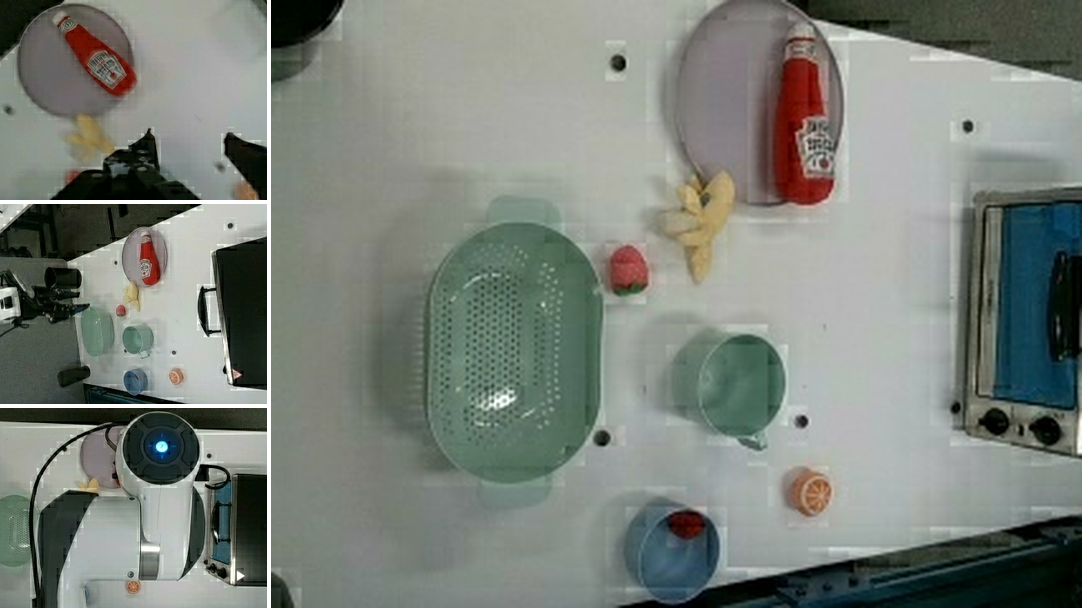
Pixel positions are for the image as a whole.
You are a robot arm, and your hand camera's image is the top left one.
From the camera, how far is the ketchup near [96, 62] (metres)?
That's 0.516 m.
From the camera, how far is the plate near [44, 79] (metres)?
That's 0.549 m.
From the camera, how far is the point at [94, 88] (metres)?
That's 0.557 m.
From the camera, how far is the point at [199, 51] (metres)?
That's 0.561 m.
